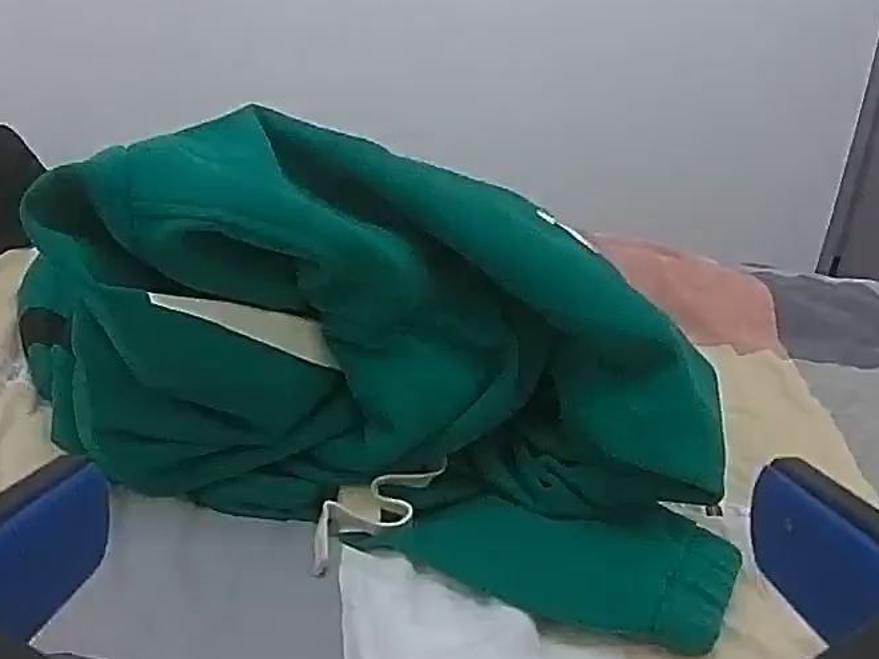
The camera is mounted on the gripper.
the green garment breadth: 0.190 m.
